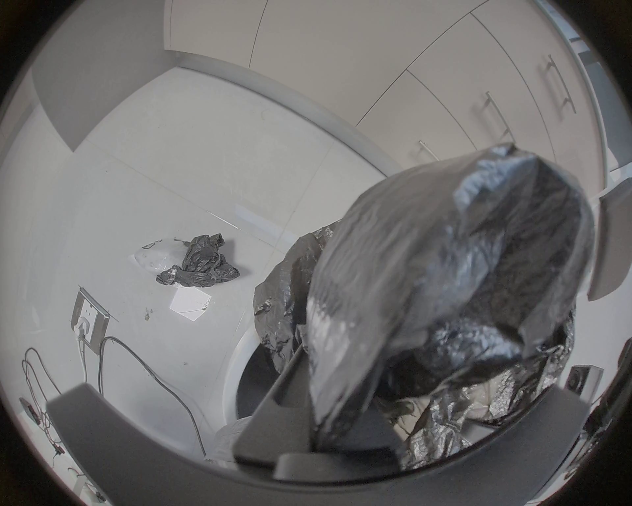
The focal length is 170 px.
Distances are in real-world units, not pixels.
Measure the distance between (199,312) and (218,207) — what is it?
234 mm

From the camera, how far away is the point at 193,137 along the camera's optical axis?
0.346 metres

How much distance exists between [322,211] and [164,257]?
14.91 inches

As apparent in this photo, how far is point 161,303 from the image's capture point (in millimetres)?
267

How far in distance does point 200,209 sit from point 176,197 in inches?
2.69

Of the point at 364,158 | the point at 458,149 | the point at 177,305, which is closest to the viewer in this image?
the point at 177,305

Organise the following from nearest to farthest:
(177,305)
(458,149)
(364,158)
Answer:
(177,305)
(458,149)
(364,158)

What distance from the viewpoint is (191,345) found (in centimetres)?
27.5

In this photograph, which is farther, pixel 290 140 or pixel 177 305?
pixel 290 140

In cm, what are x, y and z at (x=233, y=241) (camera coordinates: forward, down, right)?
(35.3, -2.4, -18.1)

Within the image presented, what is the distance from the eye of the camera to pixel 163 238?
29.0 cm

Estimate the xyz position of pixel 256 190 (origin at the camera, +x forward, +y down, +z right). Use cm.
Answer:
(39.5, -15.3, -14.6)

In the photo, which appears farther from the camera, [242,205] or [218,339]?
[242,205]

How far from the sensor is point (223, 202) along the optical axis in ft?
1.179

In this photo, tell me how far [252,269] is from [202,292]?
11.6 cm

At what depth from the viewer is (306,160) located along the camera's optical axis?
0.473 meters

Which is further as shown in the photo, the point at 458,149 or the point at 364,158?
the point at 364,158

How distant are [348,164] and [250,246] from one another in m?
0.423

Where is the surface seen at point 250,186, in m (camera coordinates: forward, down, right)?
(0.390, -0.163, -0.161)

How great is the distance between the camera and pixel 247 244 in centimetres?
36.5

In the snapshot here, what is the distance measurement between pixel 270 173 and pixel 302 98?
28.1 cm

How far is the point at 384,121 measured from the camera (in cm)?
37.9

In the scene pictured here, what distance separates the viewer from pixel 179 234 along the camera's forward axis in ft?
1.009
